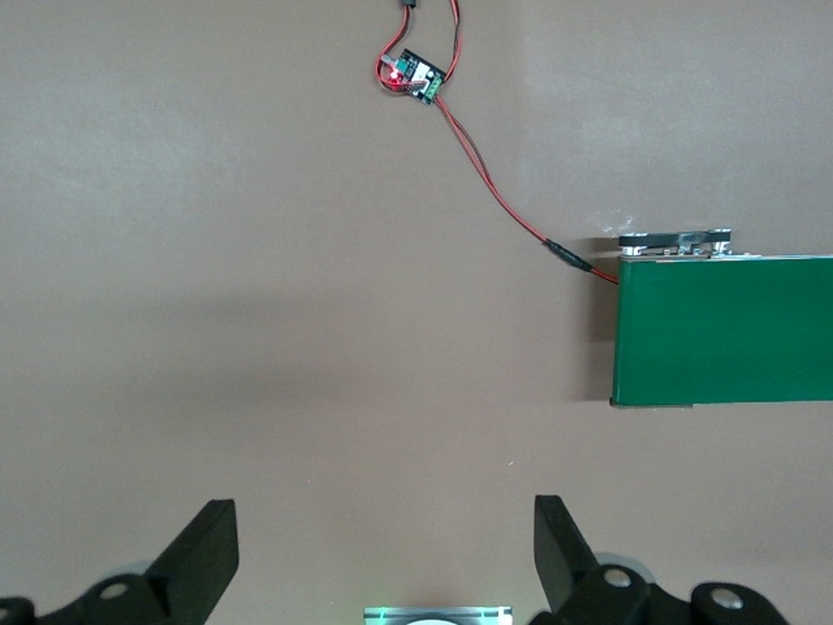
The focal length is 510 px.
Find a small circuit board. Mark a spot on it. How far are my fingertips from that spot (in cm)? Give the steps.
Where the fingertips would meet: pixel (388, 508), depth ≈ 16.4 cm
Small circuit board: pixel (414, 70), depth ≈ 50.4 cm
Ahead = object depth - fingertip depth = 50.4 - 16.4 = 34.0 cm
Right of the fingertips ≈ 0.4 cm
Down from the fingertips ≈ -31.1 cm
Distance = sqrt(ahead^2 + right^2 + down^2) = sqrt(34.0^2 + 0.4^2 + (-31.1)^2) = 46.1 cm
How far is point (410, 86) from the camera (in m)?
0.509
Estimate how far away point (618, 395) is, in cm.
51.9
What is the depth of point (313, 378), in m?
0.592
